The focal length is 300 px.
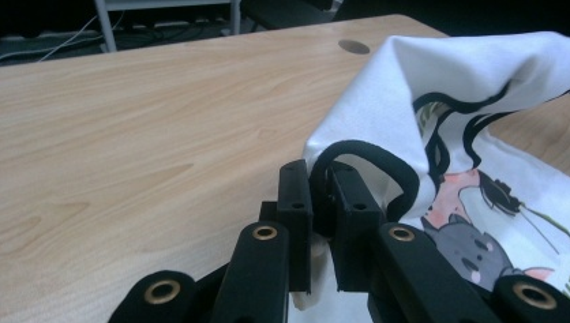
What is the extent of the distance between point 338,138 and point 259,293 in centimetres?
6.6

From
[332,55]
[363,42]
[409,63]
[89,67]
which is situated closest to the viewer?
[409,63]

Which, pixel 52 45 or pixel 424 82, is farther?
pixel 52 45

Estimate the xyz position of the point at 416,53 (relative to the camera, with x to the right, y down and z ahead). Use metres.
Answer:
(0.069, -0.057, 0.155)

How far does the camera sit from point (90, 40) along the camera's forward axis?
1.676m

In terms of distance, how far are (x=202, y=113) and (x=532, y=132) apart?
1.253 ft

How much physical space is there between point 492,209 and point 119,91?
34.8cm

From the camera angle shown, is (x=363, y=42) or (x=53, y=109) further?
(x=363, y=42)

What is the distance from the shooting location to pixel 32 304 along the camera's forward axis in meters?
0.147

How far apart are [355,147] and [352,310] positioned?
0.370 ft

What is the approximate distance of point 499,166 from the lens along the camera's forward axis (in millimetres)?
284

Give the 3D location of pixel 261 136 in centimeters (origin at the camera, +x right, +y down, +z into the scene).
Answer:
(-2.1, -2.2, 26.6)

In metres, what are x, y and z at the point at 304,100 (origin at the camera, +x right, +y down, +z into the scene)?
(0.021, -0.066, 0.320)

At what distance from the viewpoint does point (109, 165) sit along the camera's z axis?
21.6 cm

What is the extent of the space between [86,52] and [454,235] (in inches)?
76.73

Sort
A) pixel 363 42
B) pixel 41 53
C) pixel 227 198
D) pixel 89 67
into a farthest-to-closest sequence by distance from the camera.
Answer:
1. pixel 41 53
2. pixel 363 42
3. pixel 89 67
4. pixel 227 198

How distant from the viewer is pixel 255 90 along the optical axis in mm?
319

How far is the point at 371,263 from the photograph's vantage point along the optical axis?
0.073 metres

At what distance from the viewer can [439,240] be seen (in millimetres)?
214

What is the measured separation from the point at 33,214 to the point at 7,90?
147 mm

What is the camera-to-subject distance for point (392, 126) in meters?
0.113

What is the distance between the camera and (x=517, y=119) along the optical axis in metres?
0.371

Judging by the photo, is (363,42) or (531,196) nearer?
(531,196)
